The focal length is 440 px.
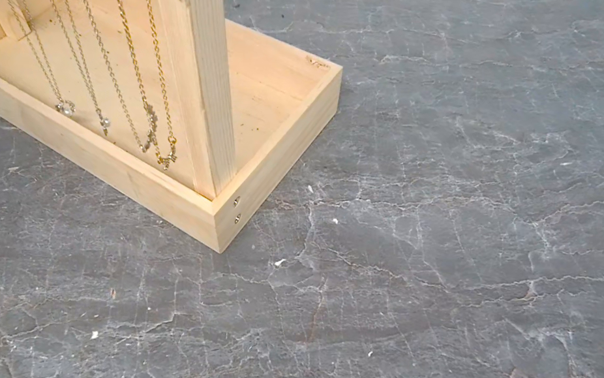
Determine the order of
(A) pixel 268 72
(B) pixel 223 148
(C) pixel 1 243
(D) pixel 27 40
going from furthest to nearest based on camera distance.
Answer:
(D) pixel 27 40 > (A) pixel 268 72 > (C) pixel 1 243 > (B) pixel 223 148

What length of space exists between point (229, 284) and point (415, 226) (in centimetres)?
12.8

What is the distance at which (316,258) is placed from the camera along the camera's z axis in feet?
0.90

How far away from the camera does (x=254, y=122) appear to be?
1.138ft

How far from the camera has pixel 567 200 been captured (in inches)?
12.63

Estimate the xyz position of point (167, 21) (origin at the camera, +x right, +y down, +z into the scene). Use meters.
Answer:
(-0.058, -0.065, 0.193)

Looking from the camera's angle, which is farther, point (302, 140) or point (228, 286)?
point (302, 140)

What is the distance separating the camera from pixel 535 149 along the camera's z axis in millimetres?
353

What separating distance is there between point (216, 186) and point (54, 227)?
4.68 inches

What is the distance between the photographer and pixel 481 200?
31.6 cm

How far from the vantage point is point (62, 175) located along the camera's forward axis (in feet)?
1.00

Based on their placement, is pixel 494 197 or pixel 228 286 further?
pixel 494 197

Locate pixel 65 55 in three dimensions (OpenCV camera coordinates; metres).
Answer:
(-0.208, -0.107, 0.386)

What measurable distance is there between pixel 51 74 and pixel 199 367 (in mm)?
280

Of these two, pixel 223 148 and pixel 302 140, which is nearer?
pixel 223 148

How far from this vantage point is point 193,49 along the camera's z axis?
0.19m

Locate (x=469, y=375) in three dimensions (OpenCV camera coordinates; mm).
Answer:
(90, 94, 234)

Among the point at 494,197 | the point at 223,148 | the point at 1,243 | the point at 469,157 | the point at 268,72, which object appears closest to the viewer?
the point at 223,148

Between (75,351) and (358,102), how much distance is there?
270 millimetres

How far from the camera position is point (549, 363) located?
243 mm

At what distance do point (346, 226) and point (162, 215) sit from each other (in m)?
0.12

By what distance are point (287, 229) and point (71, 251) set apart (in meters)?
0.14

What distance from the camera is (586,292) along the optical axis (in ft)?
0.90
